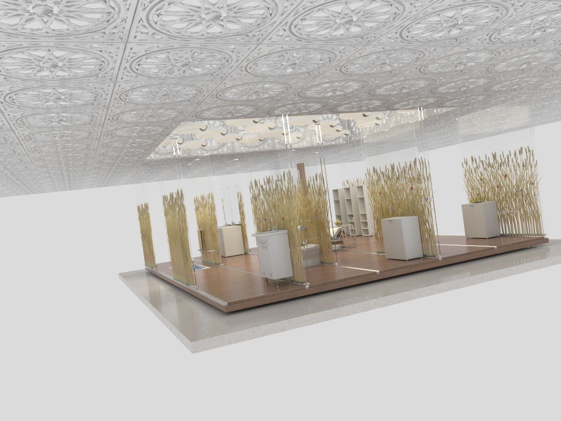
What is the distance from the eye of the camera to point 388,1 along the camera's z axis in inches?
160

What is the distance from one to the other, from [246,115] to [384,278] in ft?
11.6

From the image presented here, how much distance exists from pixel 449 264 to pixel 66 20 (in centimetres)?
694

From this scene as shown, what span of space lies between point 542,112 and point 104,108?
1186cm

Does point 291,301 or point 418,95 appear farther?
point 418,95

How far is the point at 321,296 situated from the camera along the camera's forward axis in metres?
7.02

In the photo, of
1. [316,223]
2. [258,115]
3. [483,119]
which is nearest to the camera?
[258,115]

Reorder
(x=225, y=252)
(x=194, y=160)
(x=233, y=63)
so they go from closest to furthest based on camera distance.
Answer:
(x=233, y=63)
(x=194, y=160)
(x=225, y=252)

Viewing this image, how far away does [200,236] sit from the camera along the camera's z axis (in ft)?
39.9

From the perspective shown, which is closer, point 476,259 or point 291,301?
point 291,301

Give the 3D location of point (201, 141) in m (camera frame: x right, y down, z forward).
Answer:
(-1.99, -1.76, 12.31)

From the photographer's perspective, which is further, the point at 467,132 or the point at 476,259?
the point at 467,132

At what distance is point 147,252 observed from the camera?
1291 cm

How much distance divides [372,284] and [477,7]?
4.25 m

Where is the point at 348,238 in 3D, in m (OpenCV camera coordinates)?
(1.96, 0.81, 13.93)

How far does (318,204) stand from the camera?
29.7 ft

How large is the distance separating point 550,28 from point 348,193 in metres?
9.50

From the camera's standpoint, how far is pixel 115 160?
463 inches

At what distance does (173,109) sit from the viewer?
278 inches

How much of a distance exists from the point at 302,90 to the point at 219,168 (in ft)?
26.3

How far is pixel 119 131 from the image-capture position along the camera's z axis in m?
8.19

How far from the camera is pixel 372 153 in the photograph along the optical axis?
9.43 m

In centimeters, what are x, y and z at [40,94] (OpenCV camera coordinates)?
(-266, -129, 540)
